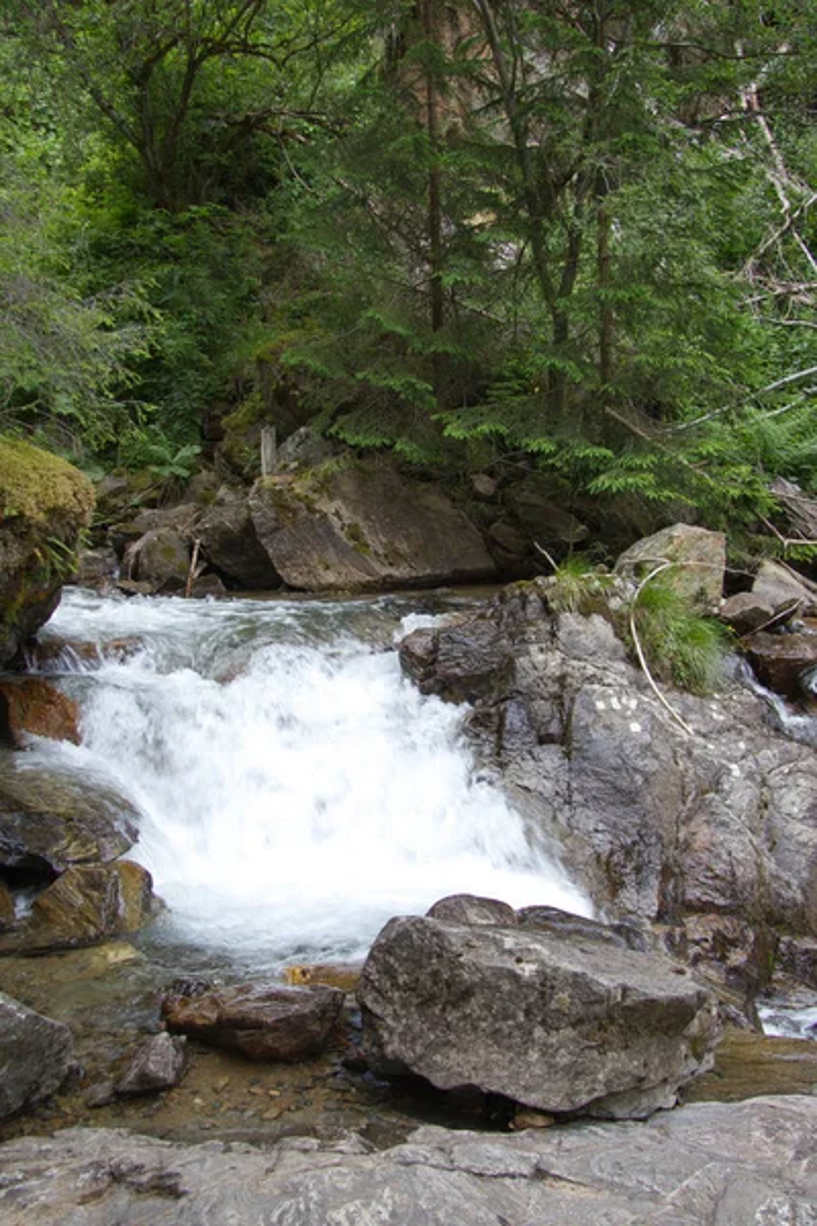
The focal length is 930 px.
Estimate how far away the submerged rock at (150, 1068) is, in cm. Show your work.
Edge pixels: (117, 1075), (183, 1074)
Actual size ≈ 28.7 cm
Size in pixels = √((183 - 117)² + (1075 - 1074)²) = 66 px
Depth = focal length × actual size / size in pixels = 930 × 28.7 / 66 = 404.4 cm
